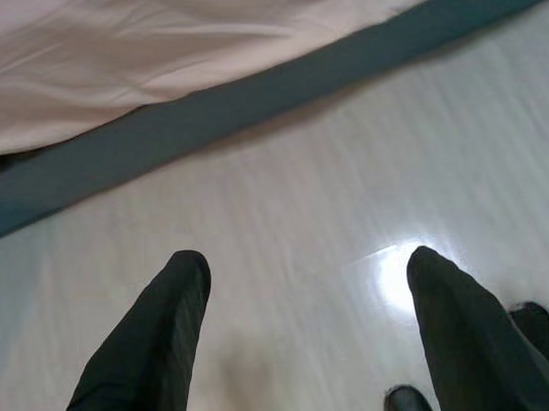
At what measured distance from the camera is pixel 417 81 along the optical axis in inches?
28.93

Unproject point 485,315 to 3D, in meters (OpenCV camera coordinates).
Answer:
(0.037, 0.020, 0.072)

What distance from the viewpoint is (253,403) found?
63.7 centimetres

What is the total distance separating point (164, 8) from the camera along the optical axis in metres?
0.425

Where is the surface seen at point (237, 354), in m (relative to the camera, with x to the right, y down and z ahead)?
(-0.062, 0.245, 0.665)

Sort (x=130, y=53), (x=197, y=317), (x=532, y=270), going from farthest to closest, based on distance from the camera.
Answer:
(x=532, y=270), (x=130, y=53), (x=197, y=317)

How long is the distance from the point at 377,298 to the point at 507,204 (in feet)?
0.827

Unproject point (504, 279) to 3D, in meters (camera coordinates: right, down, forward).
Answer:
(0.346, 0.112, 0.615)

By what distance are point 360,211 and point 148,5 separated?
0.440 meters

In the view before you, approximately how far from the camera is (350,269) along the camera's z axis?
66.8cm

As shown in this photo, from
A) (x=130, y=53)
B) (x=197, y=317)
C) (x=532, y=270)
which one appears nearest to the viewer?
(x=197, y=317)

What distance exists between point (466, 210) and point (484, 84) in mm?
227

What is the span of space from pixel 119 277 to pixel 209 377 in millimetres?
244

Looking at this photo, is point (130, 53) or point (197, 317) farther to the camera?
point (130, 53)

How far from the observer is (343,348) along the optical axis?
2.087 feet

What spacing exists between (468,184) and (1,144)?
68.6 cm

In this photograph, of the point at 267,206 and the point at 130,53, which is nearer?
the point at 130,53

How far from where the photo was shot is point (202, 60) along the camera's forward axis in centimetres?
49.6

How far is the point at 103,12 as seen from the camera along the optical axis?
0.414m

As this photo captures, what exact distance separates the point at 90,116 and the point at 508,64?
67.4 cm

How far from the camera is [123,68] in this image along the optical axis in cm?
48.4

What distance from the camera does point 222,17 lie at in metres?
0.450

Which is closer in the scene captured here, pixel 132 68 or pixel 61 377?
pixel 132 68
